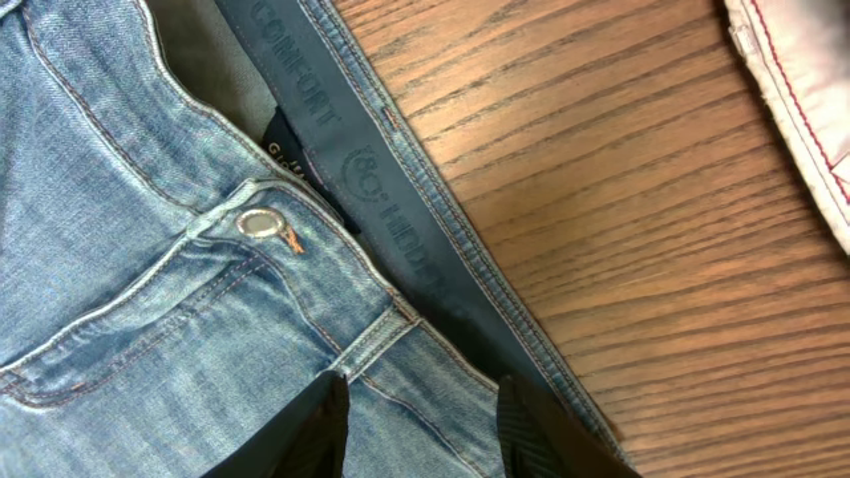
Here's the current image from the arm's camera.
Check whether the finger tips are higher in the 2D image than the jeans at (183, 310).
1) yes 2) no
2

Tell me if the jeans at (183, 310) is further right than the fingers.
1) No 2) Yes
1

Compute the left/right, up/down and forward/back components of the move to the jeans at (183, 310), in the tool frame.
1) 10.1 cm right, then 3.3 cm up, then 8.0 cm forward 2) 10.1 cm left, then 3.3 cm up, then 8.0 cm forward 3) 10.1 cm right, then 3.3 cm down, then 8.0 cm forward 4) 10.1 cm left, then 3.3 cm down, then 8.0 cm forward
4

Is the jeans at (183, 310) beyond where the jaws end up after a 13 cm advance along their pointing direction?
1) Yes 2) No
2

